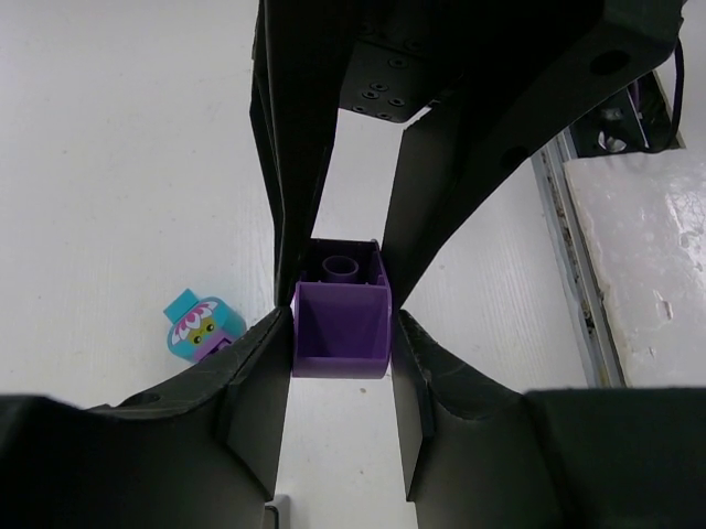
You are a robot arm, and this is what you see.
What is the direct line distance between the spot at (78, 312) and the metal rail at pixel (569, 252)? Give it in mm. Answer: 502
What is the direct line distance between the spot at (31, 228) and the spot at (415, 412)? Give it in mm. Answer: 534
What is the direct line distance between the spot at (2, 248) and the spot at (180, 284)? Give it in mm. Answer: 205
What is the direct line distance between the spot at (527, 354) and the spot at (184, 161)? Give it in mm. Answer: 416
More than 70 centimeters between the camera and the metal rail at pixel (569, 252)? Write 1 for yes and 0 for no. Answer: 0
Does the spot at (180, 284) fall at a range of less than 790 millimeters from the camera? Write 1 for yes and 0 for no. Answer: 1
